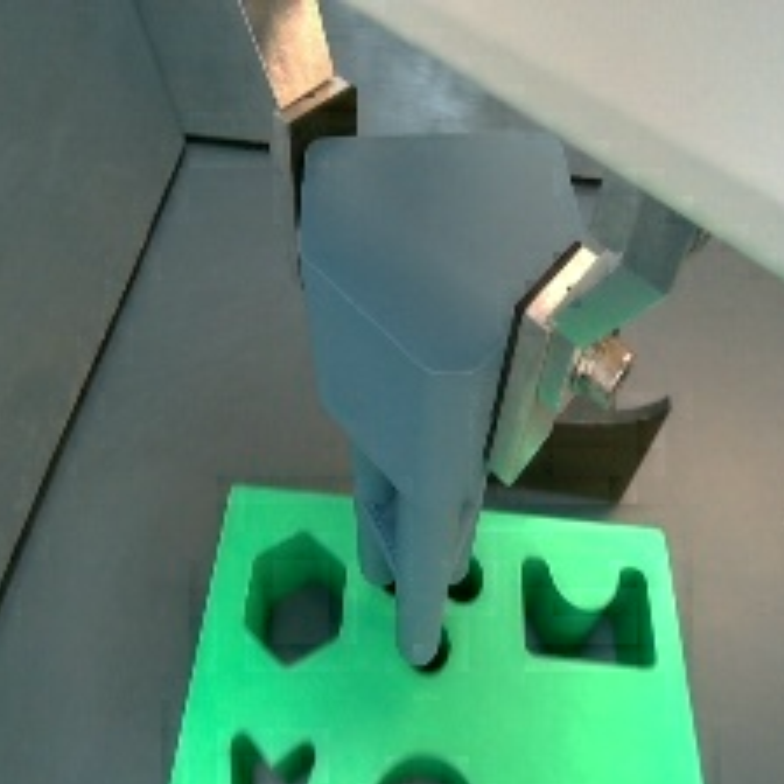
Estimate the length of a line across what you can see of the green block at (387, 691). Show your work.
Physical size ≈ 22.6 cm
Opposite edges: (190, 691), (684, 691)
Size in the image = 684 - 190 = 494 px
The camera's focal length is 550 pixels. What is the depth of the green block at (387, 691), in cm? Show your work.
Distance from the camera = focal length · physical size / size in the image = 550 · 22.6 / 494 = 25.2 cm
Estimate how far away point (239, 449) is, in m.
0.364
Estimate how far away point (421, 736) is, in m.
0.243
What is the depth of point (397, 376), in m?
0.144
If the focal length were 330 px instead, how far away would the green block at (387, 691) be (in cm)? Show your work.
Distance from the camera = focal length · physical size / size in the image = 330 · 22.6 / 494 = 15.1 cm
